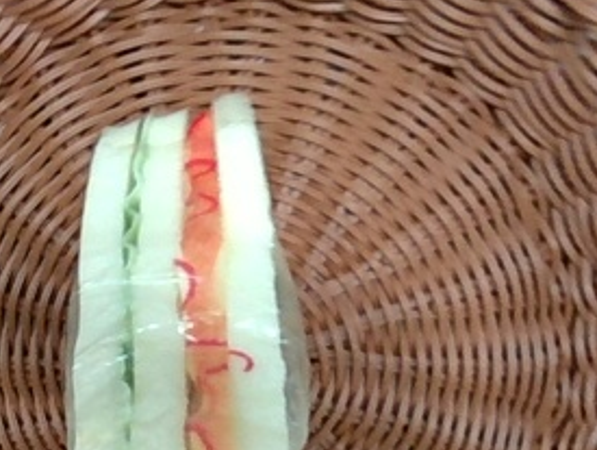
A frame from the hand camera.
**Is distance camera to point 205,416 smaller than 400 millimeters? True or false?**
True

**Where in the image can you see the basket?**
535,231

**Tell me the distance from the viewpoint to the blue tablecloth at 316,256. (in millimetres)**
Blue tablecloth not found

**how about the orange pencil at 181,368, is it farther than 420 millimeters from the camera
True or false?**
Not in frame

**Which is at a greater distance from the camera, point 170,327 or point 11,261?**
Point 11,261

